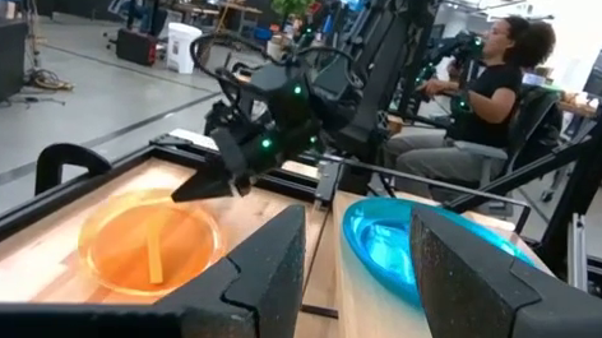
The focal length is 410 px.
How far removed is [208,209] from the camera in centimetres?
64.3

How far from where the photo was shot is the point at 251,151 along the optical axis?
0.53 meters

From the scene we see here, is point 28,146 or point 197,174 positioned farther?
point 28,146

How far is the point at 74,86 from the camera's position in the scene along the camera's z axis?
4108 millimetres

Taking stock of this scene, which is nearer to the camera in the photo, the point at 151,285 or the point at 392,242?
the point at 392,242

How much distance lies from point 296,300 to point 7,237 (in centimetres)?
50.4

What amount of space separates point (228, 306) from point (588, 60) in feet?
16.58

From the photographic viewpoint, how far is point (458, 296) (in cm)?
7.6

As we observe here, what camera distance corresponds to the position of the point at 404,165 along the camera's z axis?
1.91 metres

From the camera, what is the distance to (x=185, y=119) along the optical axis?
3947mm

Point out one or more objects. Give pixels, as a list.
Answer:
- person (495, 80)

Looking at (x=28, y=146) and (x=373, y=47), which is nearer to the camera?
(x=373, y=47)

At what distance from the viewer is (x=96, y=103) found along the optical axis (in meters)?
3.75

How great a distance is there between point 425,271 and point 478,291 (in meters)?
0.02

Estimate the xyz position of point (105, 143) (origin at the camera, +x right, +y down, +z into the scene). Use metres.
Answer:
(-1.402, -0.186, 3.038)

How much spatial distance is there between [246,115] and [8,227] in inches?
11.58

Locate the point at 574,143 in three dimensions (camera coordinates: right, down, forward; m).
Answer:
(0.443, -0.041, 0.638)

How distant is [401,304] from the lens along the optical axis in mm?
271
